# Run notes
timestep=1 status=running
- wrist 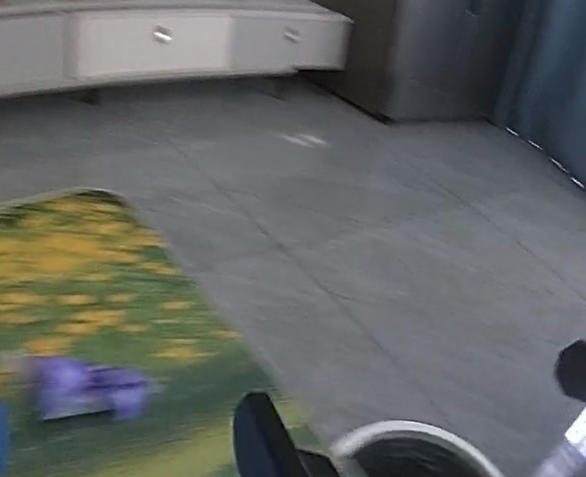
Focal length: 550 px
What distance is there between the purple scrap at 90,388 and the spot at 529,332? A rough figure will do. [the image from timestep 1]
1.2 m
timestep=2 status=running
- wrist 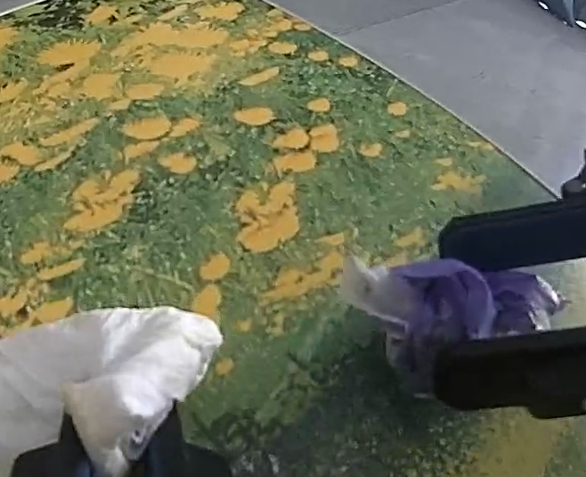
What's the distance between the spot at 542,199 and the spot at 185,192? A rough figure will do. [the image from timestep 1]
1.4 m
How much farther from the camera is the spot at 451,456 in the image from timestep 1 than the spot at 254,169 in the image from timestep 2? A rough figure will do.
0.4 m
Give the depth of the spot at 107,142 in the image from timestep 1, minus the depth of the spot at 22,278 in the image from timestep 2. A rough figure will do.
1.4 m
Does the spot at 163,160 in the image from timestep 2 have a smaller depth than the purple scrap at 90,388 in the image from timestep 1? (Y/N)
Y
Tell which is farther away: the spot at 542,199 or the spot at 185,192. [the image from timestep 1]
The spot at 542,199
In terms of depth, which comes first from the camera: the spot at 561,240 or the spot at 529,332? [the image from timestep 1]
The spot at 529,332
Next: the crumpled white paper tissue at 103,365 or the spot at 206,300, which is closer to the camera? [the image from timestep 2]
The crumpled white paper tissue at 103,365
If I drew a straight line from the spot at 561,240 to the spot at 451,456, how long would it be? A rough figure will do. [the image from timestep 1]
1.4 m
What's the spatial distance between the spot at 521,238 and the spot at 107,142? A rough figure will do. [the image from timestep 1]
1.3 m
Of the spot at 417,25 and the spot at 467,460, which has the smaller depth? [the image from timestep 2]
The spot at 467,460
